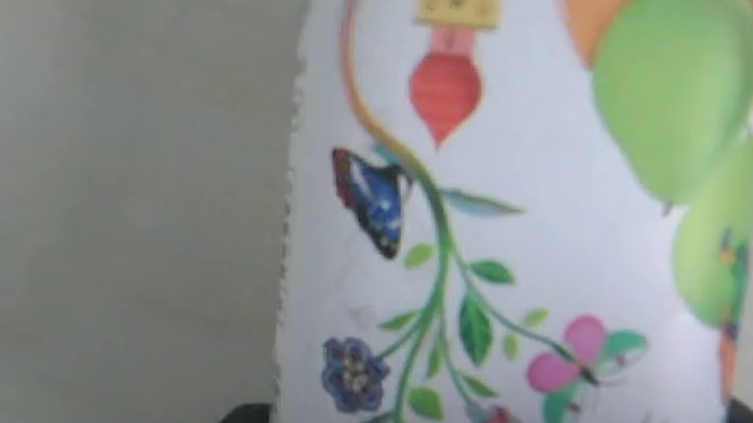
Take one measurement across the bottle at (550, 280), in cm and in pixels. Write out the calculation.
Real size ≈ 5.6 cm
Endpoints: (285, 258), (742, 296)
Apparent size = √((742 − 285)² + (296 − 258)²) = 459 px
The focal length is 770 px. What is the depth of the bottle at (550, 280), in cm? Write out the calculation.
Distance = focal length × real size / apparent size = 770 × 5.6 / 459 = 9.4 cm
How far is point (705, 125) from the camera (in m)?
0.087
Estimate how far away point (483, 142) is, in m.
0.086
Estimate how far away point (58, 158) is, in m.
0.162
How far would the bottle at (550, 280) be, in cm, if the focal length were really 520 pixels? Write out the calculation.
Distance = focal length × real size / apparent size = 520 × 5.6 / 459 = 6.3 cm
